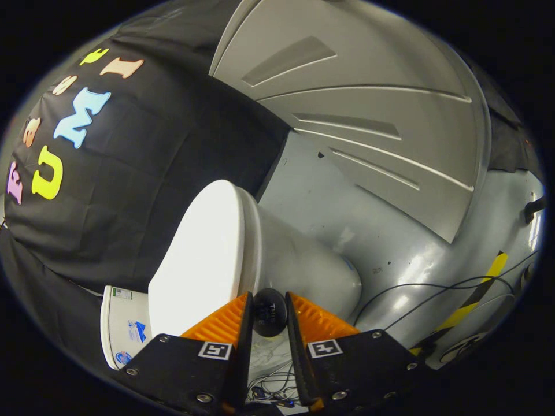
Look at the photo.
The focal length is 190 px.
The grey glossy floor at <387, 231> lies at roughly 46cm from the camera.
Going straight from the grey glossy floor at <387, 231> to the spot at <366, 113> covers 42cm.
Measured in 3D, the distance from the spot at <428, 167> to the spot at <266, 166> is 103cm.
